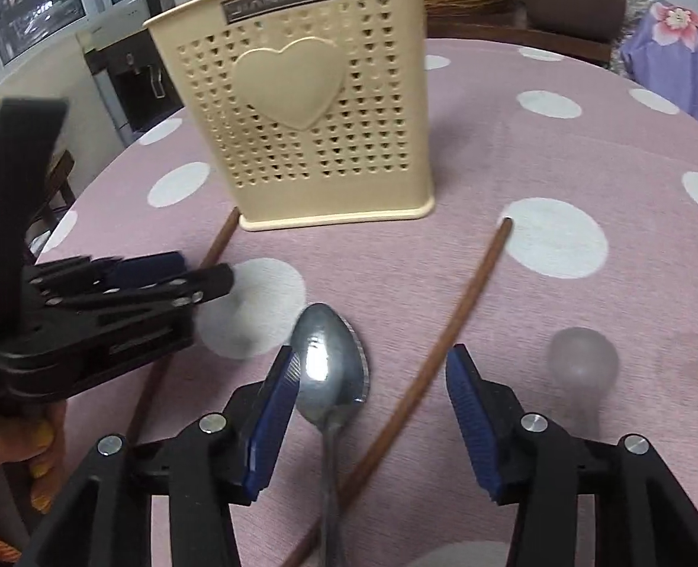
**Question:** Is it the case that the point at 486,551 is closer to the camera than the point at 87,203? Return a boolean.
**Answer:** True

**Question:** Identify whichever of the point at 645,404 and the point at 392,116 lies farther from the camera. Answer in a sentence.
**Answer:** Comparing the point at 392,116 and the point at 645,404, the more distant object is the point at 392,116.

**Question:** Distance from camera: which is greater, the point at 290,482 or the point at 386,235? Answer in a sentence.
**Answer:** Comparing how far the point at 290,482 and the point at 386,235 are from the camera, the farther is the point at 386,235.

